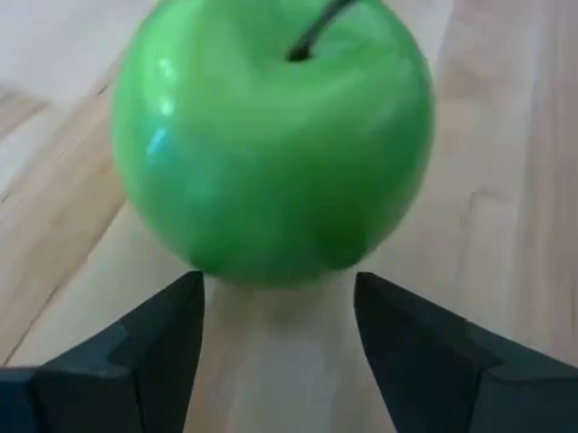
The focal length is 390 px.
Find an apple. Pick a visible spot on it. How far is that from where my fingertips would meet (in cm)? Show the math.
Where the fingertips would meet: pixel (281, 290), depth ~ 11.0 cm
Apple: pixel (272, 110), depth ~ 7.6 cm
Forward = object depth - fingertip depth = 7.6 - 11.0 = -3.4 cm
Right of the fingertips ~ -0.5 cm
Down from the fingertips ~ -4.1 cm
Distance = sqrt(forward**2 + right**2 + down**2) = sqrt((-3.4)**2 + (-0.5)**2 + (-4.1)**2) = 5.3 cm
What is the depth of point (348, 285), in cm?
12.9
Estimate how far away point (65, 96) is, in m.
0.157
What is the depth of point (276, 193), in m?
0.078
